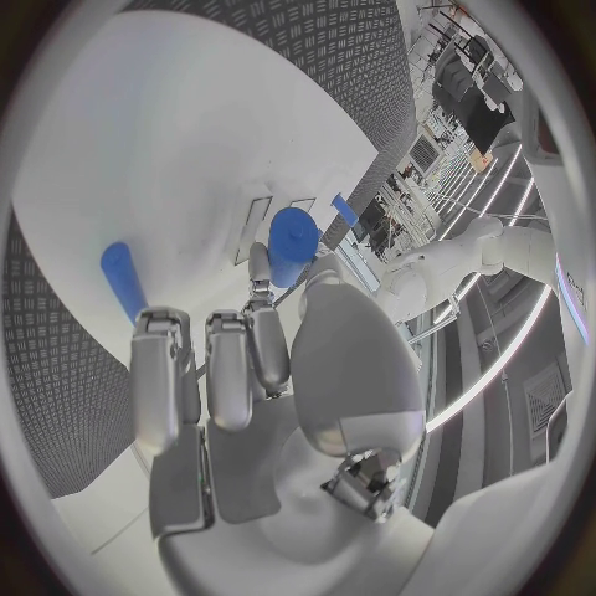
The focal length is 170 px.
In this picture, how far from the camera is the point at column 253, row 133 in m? 0.074 meters
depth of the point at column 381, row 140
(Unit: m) 0.218 meters
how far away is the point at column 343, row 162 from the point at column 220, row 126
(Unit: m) 0.165 meters
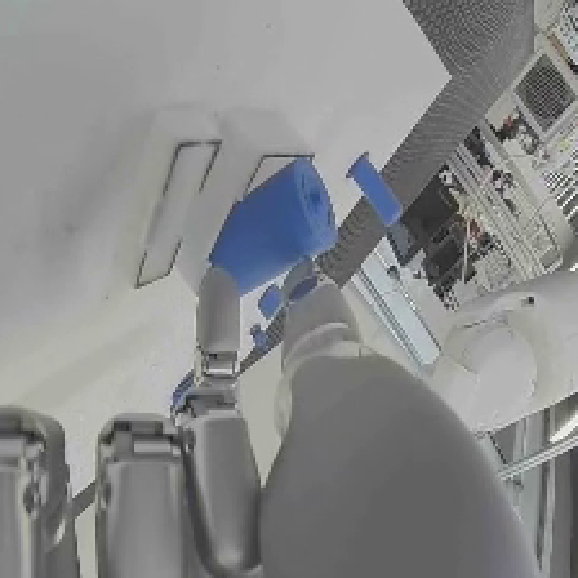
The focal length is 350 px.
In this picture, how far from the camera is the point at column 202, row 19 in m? 0.089 meters
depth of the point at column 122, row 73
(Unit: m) 0.081 meters
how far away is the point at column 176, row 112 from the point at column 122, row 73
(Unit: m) 0.025 meters
